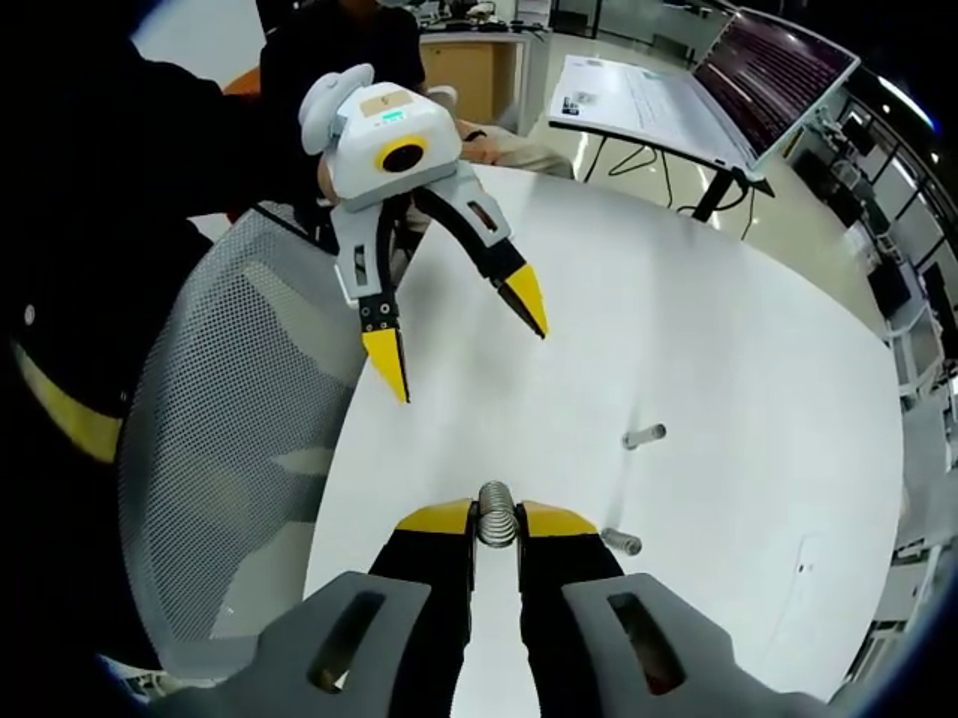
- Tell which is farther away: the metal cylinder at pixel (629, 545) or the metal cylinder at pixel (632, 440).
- The metal cylinder at pixel (632, 440)
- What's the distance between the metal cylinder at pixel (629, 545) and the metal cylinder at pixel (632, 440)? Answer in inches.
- Approx. 3.8 inches
